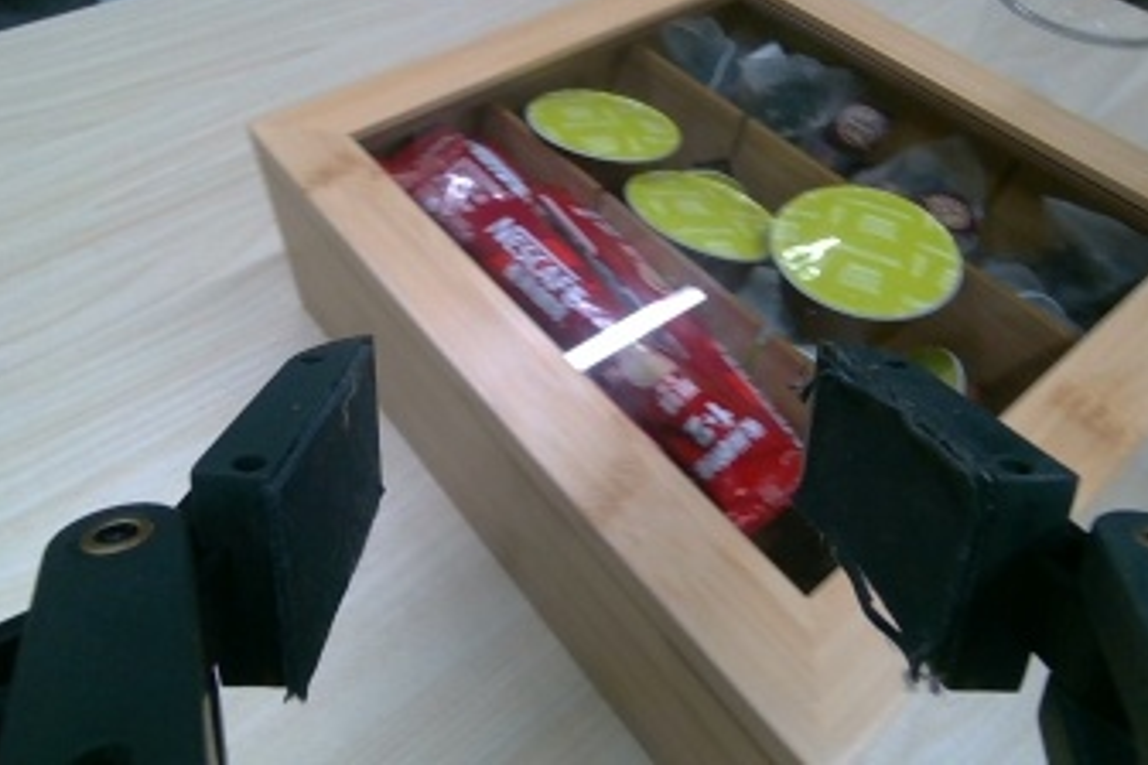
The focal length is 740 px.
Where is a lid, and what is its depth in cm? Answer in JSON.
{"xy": [862, 251], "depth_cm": 21.5}
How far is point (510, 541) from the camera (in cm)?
21.3
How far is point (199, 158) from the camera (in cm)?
35.3
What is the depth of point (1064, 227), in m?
0.237
